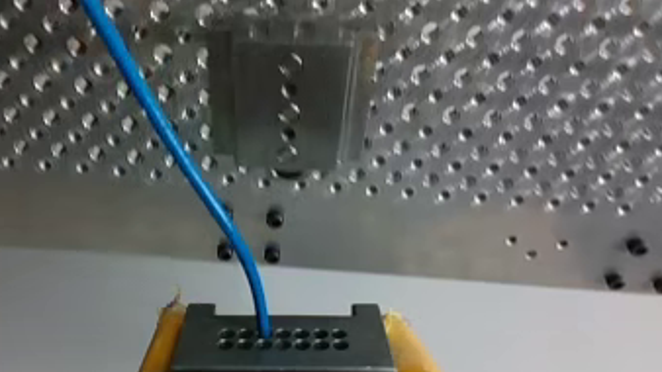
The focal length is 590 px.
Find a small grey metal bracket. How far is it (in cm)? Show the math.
Pixel: (290, 69)
Edges: (212, 96), (369, 96)
Span in pixels = 369 - 212 = 157 px
Real span: about 4.3 cm
Depth = focal length * real span / span in pixels = 590 * 4.3 / 157 = 16.2 cm
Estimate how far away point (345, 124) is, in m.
0.163
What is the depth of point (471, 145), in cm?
30.2
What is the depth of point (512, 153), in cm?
30.6
